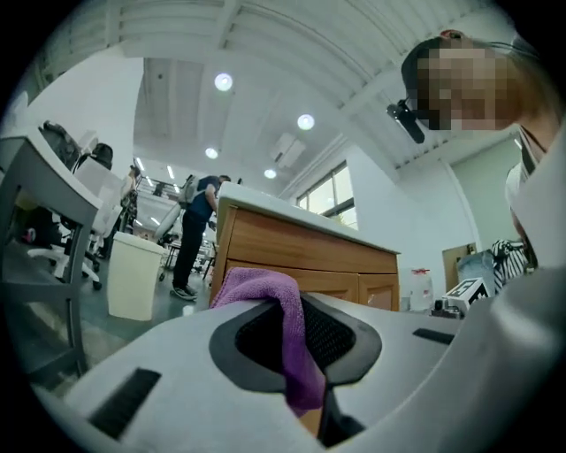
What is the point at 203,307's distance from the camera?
3.265 feet

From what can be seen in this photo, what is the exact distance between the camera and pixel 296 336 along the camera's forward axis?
83 mm

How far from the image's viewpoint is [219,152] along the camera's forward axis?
5.964m

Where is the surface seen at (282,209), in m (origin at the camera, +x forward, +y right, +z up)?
(0.192, -0.006, 0.025)

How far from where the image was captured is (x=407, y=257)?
6.550 ft

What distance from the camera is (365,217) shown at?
3.043 meters

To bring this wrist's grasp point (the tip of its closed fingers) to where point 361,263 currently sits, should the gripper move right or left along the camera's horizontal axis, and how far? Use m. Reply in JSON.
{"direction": "right", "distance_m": 0.166}

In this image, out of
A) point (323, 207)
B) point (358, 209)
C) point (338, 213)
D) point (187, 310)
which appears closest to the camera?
point (187, 310)

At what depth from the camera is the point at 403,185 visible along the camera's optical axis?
2.282 m

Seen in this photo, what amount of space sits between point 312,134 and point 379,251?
5537 mm

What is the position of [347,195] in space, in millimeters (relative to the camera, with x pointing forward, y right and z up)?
(4137, 1986, 1014)

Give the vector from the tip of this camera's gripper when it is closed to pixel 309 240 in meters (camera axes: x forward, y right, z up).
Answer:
(0.111, 0.029, 0.031)

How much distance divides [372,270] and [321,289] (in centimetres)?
19.1

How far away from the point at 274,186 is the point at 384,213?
238.05 inches

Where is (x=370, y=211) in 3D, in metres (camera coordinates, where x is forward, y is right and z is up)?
(2.942, 2.050, 0.361)

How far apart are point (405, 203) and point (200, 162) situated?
8.330 meters

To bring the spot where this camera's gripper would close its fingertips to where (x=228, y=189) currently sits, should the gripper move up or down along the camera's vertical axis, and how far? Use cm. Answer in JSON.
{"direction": "up", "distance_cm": 10.1}

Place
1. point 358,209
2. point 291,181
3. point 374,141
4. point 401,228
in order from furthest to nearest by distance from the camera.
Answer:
point 291,181, point 358,209, point 401,228, point 374,141

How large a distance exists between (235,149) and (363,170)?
572.0 centimetres

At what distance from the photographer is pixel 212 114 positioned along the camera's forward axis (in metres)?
4.152

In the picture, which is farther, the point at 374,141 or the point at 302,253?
the point at 374,141

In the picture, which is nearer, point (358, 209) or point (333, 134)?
point (358, 209)

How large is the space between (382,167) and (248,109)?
5041 mm

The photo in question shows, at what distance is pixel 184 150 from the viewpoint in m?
5.367

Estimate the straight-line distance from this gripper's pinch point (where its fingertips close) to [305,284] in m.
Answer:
0.099

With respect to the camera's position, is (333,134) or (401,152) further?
(333,134)

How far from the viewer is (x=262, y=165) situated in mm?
6554
